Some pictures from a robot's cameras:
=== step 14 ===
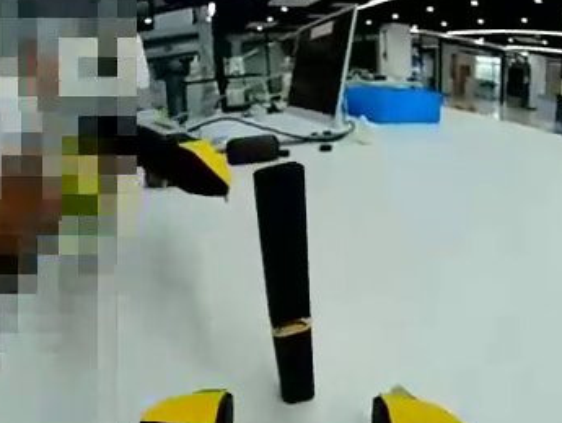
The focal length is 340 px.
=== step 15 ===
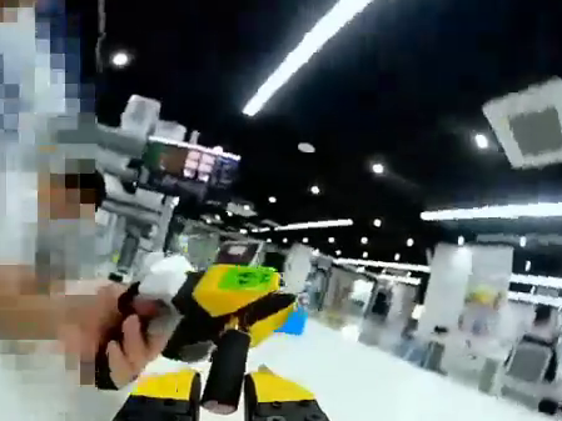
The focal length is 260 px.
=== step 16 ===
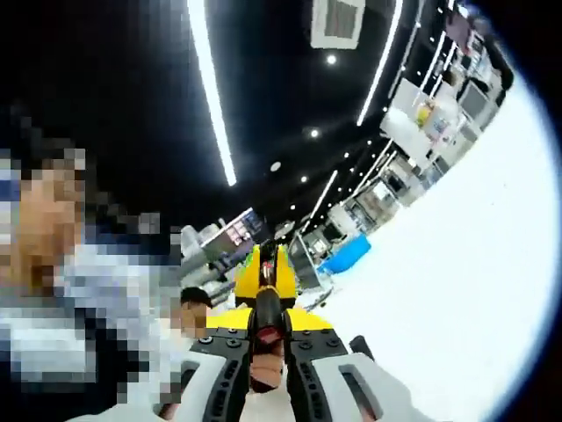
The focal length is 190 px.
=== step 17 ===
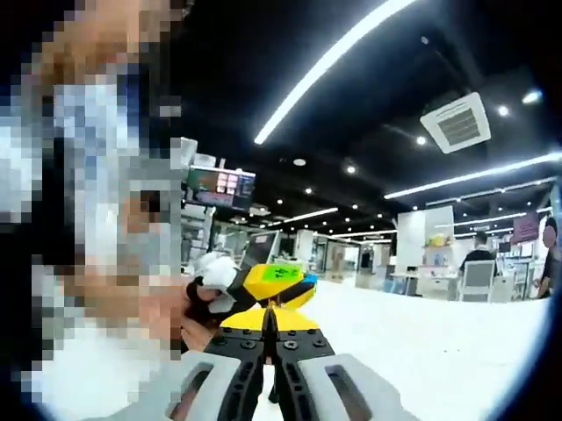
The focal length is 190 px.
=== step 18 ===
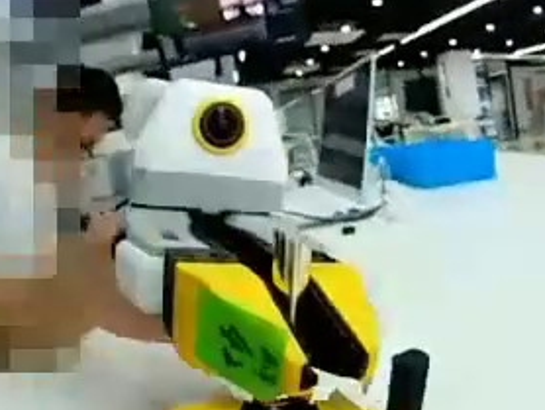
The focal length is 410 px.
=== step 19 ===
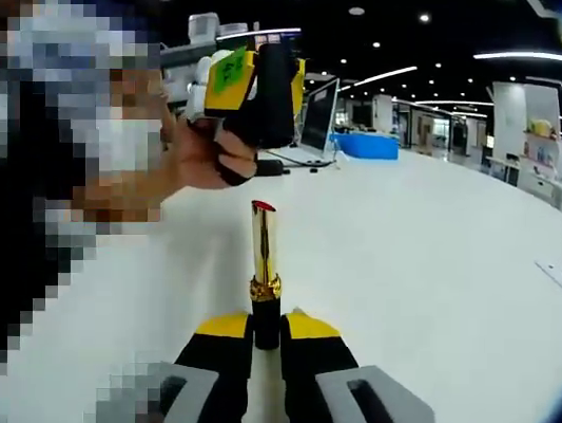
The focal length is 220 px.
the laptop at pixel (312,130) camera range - 30 inches
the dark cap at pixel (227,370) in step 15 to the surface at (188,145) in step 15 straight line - 69 inches
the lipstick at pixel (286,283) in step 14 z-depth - 4 inches
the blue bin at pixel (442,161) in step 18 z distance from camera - 32 inches
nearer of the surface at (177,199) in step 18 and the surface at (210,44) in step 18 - the surface at (177,199) in step 18
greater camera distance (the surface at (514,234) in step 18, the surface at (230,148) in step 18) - the surface at (514,234) in step 18
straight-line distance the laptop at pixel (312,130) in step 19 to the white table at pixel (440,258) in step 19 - 26 inches
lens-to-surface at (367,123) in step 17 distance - 91 inches
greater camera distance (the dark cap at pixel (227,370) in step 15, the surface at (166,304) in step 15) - the surface at (166,304) in step 15
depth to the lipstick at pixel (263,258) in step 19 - 4 inches
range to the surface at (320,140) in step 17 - 119 inches
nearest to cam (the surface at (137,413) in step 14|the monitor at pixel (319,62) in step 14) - the surface at (137,413) in step 14
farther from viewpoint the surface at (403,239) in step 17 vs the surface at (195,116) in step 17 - the surface at (403,239) in step 17
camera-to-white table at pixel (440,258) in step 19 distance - 8 inches
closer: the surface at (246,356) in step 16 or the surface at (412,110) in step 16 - the surface at (246,356) in step 16
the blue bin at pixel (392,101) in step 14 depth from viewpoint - 32 inches
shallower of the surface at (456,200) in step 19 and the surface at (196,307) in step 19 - the surface at (196,307) in step 19
